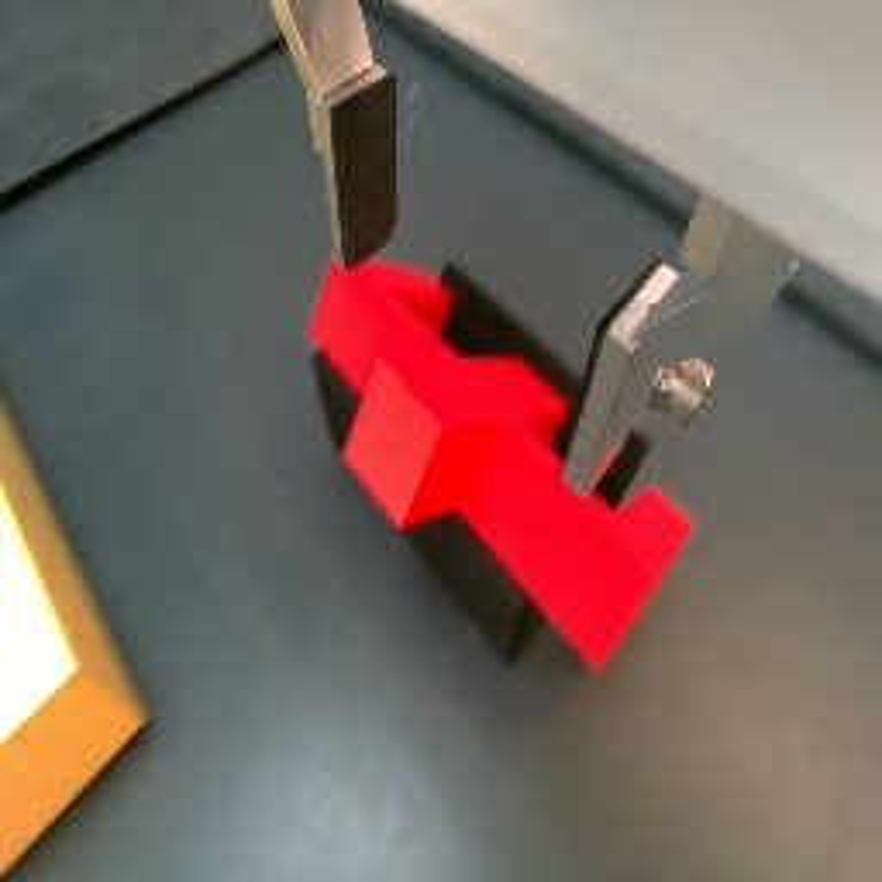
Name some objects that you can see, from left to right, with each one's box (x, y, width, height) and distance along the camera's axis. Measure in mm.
- yellow wooden frame: [0, 403, 148, 472]; 178 mm
- red plastic block: [310, 262, 383, 406]; 162 mm

